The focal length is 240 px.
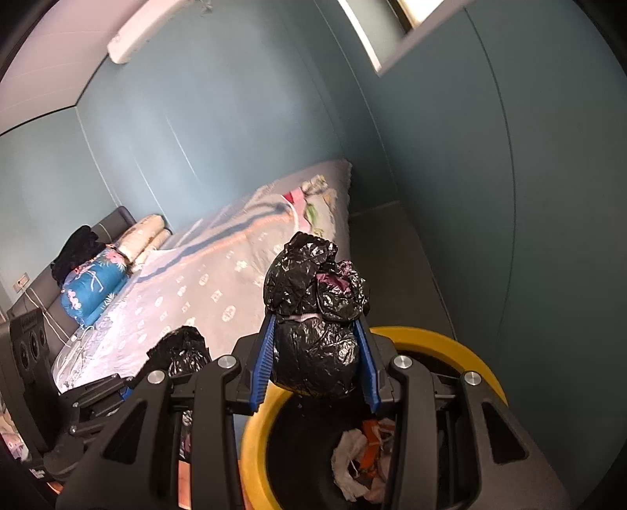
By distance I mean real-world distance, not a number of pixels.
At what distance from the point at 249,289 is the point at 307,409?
0.39 m

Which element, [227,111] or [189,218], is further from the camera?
[189,218]

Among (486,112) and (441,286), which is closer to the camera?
(486,112)

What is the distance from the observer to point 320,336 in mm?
106

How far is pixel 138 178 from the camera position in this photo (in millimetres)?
1854

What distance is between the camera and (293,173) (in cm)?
170.3

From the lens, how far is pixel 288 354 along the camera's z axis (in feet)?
0.35

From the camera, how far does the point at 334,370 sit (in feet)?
0.32

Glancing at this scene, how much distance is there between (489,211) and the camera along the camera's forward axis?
27.9 centimetres

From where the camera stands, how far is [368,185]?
1.71 m

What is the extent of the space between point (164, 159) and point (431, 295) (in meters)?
2.26

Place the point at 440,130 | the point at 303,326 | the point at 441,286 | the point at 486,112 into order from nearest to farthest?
the point at 303,326
the point at 486,112
the point at 440,130
the point at 441,286

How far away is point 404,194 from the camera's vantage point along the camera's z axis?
130.8 centimetres

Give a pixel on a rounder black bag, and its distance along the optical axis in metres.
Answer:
(314, 314), 0.112 metres

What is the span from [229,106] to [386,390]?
6.278ft

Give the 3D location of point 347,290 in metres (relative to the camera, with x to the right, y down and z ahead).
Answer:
(0.016, 0.018, 0.117)

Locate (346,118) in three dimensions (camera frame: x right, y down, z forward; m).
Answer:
(0.208, -0.925, 1.454)

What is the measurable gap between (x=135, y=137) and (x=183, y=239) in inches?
47.84
